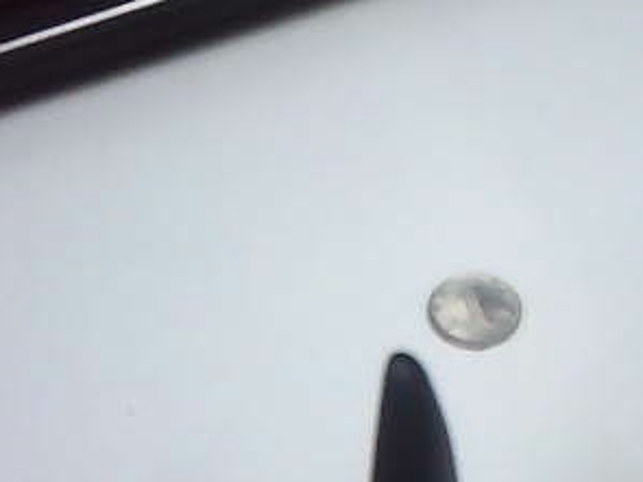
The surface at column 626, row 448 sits 6.9 inches from the camera.
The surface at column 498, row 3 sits 10.6 inches from the camera.
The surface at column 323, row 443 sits 7.1 inches from the camera.
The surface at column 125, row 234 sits 8.5 inches from the camera.
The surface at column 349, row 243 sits 8.3 inches from the camera.
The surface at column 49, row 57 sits 9.4 inches from the camera.
